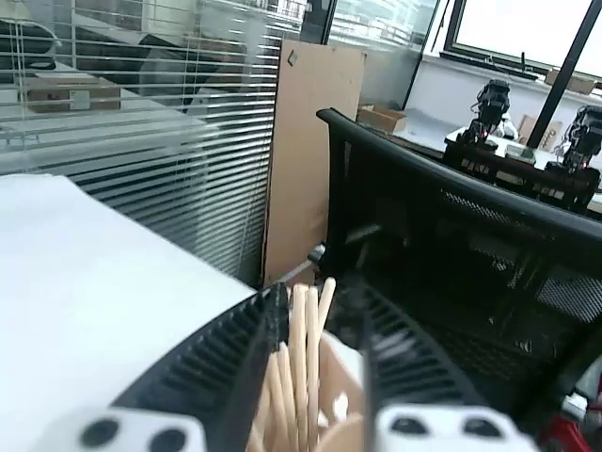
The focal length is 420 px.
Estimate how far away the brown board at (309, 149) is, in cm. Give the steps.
Real size ≈ 66.3 cm
Opposite edges: (294, 266), (324, 46)
Size in pixels = √((324 − 294)² + (266 − 46)²) = 222 px
Depth = focal length × real size / size in pixels = 420 × 66.3 / 222 = 125.4 cm
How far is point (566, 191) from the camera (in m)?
1.043
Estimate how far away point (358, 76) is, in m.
1.356
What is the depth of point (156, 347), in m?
0.407
